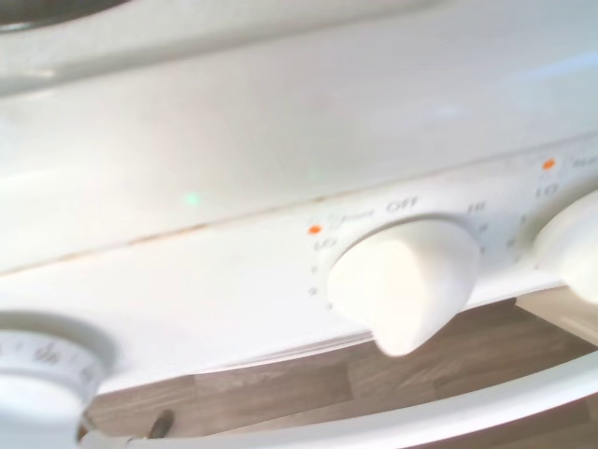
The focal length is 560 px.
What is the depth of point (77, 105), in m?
0.13
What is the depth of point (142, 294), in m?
0.17
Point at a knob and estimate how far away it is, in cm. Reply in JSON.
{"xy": [404, 280], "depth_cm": 16.0}
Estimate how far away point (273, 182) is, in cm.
14.0
